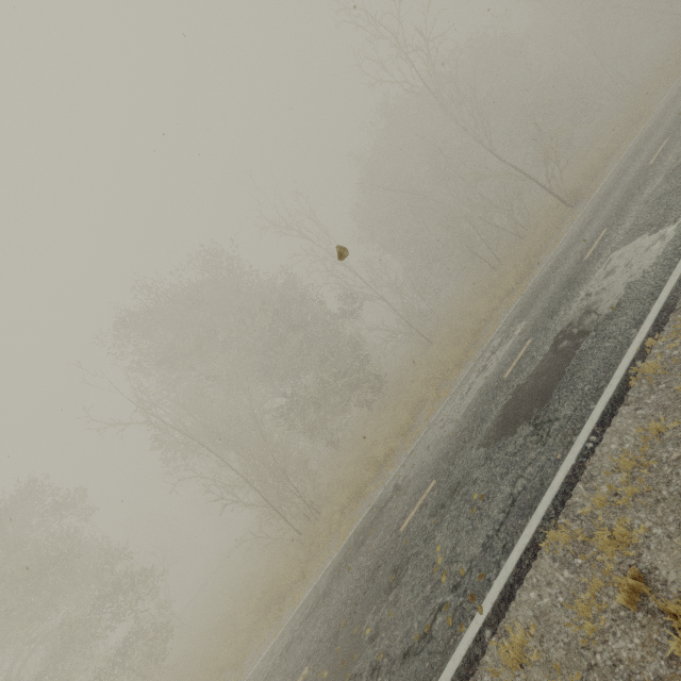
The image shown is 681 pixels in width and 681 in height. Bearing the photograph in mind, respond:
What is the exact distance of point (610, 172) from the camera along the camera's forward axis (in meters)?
16.5

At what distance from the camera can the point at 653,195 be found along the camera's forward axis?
9.95 meters

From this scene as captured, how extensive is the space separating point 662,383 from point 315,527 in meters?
13.5

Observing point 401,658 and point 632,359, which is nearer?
point 401,658

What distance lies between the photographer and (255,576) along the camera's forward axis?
1950cm

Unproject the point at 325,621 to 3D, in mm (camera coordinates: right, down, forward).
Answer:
(-381, 6942, 8398)

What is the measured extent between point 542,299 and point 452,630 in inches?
399

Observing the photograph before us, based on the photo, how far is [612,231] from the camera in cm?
1062

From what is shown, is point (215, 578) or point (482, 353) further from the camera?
point (215, 578)

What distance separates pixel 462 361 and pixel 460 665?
11952mm

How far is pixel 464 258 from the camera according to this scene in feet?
80.0

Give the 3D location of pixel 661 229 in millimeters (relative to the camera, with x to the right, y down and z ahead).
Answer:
(7788, -2699, 8266)

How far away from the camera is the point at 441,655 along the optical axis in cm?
496

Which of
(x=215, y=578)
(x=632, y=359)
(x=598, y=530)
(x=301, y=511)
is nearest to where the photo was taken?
(x=598, y=530)

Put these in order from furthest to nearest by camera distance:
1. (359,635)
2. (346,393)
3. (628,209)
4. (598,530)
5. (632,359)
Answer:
(346,393), (628,209), (359,635), (632,359), (598,530)

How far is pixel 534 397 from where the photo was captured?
25.1 feet

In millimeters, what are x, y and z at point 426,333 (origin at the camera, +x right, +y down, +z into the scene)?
(7700, -622, 30609)

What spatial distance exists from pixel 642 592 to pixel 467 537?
9.56ft

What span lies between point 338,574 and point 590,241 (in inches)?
530

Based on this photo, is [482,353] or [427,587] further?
[482,353]

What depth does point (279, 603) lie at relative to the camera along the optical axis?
42.3 feet

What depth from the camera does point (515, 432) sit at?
7301 mm
